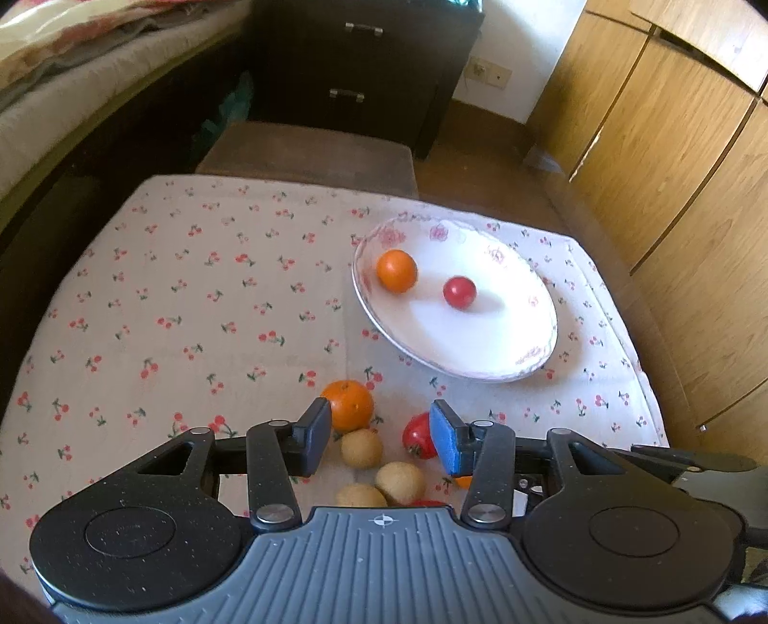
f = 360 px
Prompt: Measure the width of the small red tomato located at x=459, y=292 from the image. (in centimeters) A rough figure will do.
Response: I'd say 3 centimeters.

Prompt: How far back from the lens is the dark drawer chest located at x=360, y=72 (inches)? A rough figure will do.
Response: It's 30 inches away.

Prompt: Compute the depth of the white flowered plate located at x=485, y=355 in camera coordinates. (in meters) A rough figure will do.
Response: The white flowered plate located at x=485, y=355 sits about 0.29 meters away.

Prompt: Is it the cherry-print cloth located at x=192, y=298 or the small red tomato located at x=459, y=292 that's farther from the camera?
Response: The small red tomato is farther.

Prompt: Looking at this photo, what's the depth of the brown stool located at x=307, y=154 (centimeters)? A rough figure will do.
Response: Approximately 43 centimeters.

